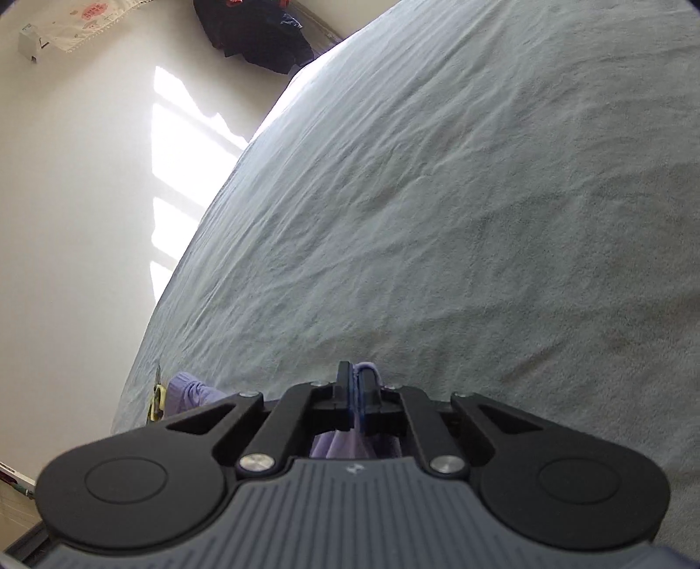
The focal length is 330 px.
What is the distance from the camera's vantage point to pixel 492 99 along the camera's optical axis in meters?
0.19

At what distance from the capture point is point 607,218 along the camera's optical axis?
101 mm

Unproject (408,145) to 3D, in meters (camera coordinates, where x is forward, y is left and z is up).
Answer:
(0.248, -0.046, 0.120)

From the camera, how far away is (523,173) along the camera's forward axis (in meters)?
0.14

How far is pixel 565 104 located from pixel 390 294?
0.16 m

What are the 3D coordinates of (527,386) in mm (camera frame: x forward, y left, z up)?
(103, -63, -34)

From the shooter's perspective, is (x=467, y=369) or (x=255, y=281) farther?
(x=255, y=281)

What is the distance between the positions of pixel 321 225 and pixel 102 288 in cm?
143.3

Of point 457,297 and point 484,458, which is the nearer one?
point 484,458

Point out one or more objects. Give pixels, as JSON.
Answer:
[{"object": "lilac cloth", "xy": [341, 446]}, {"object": "garment", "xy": [192, 389]}]

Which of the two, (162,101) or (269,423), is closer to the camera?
(269,423)

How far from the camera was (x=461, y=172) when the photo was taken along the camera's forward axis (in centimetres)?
18.4

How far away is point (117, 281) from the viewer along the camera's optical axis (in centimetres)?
123.1

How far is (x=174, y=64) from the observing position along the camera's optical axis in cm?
145.8

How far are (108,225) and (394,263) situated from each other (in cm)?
159.9

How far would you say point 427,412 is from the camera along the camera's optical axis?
0.08 m

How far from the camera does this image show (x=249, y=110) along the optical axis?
179.4 centimetres

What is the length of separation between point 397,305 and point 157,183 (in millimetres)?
1701
